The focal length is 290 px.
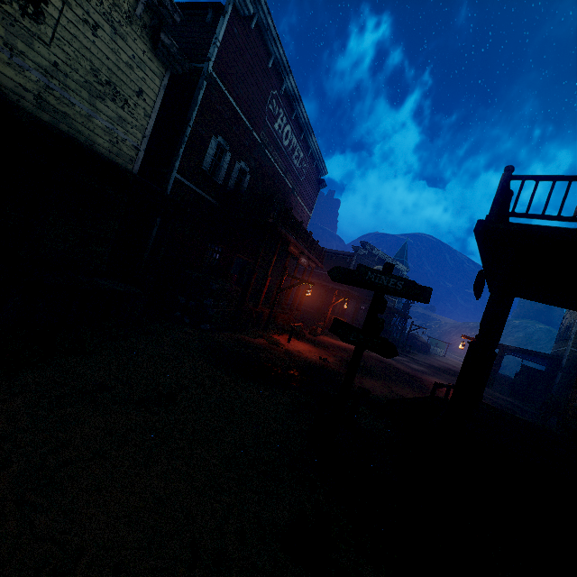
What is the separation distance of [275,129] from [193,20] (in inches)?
231

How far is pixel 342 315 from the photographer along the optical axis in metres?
26.6

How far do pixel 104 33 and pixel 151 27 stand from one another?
1.53 m

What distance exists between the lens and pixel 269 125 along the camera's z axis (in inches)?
592

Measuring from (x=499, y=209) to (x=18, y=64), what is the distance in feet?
32.5

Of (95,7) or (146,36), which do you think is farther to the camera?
(146,36)

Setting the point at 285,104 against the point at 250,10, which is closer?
the point at 250,10

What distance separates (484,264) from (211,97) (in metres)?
10.9

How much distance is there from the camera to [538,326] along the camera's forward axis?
6831 centimetres

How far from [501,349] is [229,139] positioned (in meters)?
26.0

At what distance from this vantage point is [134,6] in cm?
748

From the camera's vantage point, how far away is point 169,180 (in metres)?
10.3

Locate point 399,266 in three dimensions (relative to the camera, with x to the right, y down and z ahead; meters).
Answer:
(12.46, -2.47, 32.28)

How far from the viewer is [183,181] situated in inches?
431

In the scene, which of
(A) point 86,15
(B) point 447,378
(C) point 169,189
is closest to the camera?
(A) point 86,15

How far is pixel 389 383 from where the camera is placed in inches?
485

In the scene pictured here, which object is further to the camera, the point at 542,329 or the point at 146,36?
the point at 542,329

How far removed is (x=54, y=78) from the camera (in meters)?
6.48

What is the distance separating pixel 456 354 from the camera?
70.5 m

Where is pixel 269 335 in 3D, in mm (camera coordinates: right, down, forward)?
(-893, 2182, 13297)

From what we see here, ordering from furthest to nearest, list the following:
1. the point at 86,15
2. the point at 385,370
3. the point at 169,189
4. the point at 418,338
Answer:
the point at 418,338, the point at 385,370, the point at 169,189, the point at 86,15

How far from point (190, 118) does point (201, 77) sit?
4.97 feet

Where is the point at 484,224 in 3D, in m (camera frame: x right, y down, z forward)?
(3.60, -1.17, 5.29)
